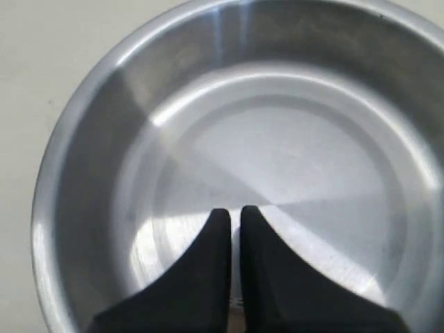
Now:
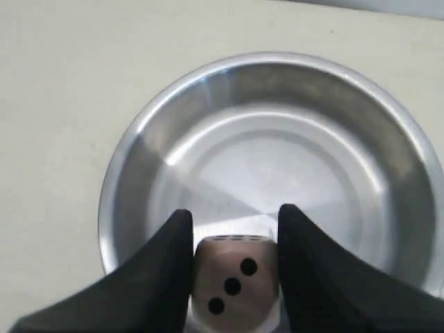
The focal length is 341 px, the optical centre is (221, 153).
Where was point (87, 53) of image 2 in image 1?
out of view
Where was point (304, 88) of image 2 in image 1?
[343, 41]
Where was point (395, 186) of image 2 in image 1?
out of view
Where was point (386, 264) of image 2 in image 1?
[441, 286]
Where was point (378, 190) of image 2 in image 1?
[431, 184]
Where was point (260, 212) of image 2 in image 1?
[268, 202]
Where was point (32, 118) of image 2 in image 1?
out of view
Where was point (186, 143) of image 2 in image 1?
[179, 104]
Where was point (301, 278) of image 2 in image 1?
on the gripper
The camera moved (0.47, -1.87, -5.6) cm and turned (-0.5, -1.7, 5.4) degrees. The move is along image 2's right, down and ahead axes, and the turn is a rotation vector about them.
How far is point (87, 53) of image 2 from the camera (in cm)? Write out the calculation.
Same point in image 1: out of view, so can't triangulate
Depth: about 27.9 cm
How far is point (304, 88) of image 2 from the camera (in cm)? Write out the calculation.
Same point in image 1: (343, 41)
Lens distortion: small
Corrected for the turn = (343, 41) rotated by (0.5, 1.7, -5.4) degrees = (343, 25)
Parallax in y = 25 - 88 = -63 px
Pixels from centre = 25 - 153 = -128 px
Depth = (focal length * move down - pixels from centre * move ahead) / parallax = (341 * (-1.87) - (-128) * (-5.6)) / (-63) = (-637.67 - 716.8) / (-63) = -1354.47 / (-63) = 21.5 cm
